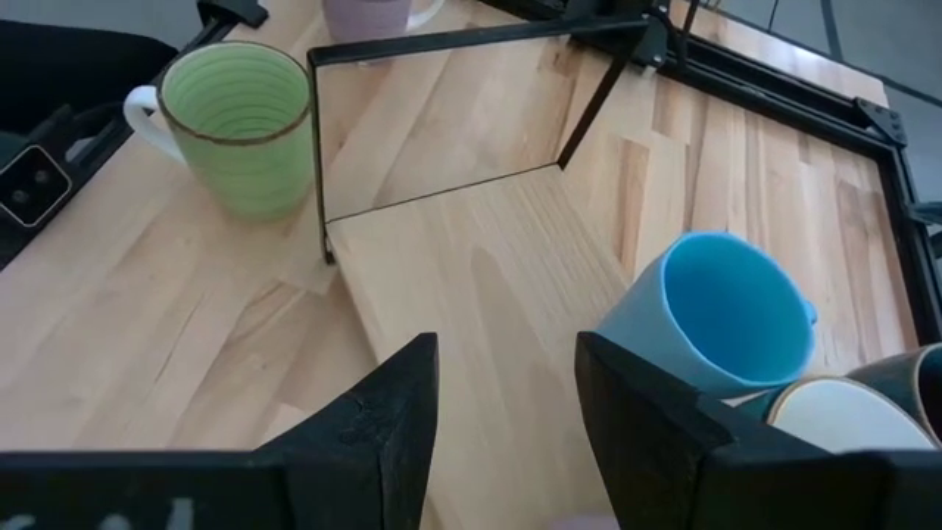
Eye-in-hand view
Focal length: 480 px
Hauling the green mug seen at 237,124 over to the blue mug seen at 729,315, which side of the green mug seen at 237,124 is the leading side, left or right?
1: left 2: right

2: right

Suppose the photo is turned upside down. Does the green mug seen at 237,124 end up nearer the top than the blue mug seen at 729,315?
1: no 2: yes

1: no

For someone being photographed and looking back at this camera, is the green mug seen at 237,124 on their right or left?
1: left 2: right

2: right

